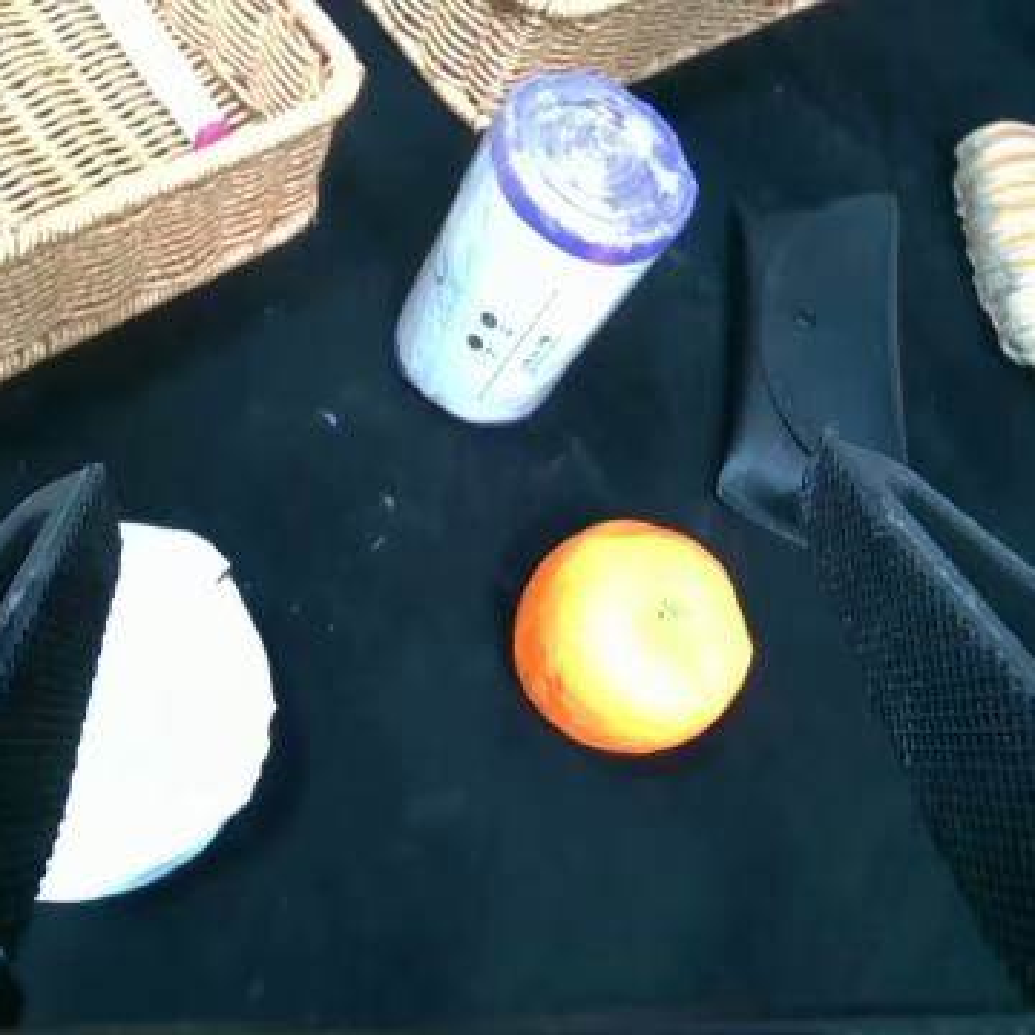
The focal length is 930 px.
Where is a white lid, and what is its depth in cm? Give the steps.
Location: (159, 751)
Endpoints: (138, 888), (214, 548)
Apparent size = √((214 - 138)² + (888 - 548)²) = 348 px
True size ≈ 9.4 cm
Distance from the camera = focal length · true size / apparent size = 930 · 9.4 / 348 = 25.1 cm
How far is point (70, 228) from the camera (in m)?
0.27
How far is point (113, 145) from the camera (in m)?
0.34
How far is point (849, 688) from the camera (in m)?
0.35
